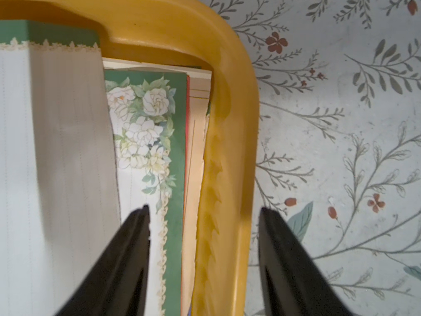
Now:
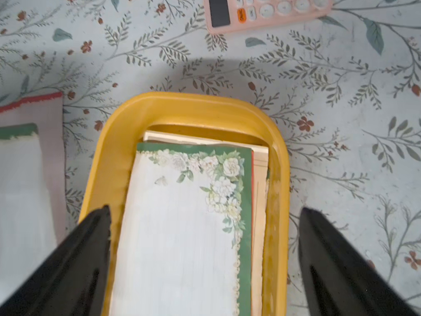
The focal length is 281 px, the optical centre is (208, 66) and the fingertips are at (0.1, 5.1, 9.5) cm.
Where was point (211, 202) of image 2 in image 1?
[124, 155]
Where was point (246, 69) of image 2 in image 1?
out of view
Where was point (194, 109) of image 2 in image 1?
[104, 10]
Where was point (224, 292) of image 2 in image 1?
[149, 271]
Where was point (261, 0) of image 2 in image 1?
out of view
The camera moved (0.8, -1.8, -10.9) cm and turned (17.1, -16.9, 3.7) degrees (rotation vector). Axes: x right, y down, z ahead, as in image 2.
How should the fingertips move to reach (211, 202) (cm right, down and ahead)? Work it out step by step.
Same point in image 1: (124, 155)
Lens distortion: small, but non-square pixels can throw off triangulation
Depth ≈ 26.2 cm
Right of the camera ≈ 0.2 cm
Down from the camera ≈ 11.8 cm
Offset = (right, down, depth) − fingertips = (0.2, 11.8, 26.2) − (0.1, 5.1, 9.5) = (0.1, 6.7, 16.7) cm
Between the fingers? no
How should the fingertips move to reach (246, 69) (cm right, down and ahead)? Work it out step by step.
Same point in image 1: out of view, so can't triangulate
Depth ≈ 31.6 cm
Right of the camera = (x − centre x) × depth ÷ focal length = (246 − 208) × 31.6 ÷ 281 = 4.3 cm
Down from the camera = (y − centre y) × depth ÷ focal length = (69 − 66) × 31.6 ÷ 281 = 0.3 cm
Offset = (right, down, depth) − fingertips = (4.3, 0.3, 31.6) − (0.1, 5.1, 9.5) = (4.2, -4.8, 22.1) cm
Between the fingers? no
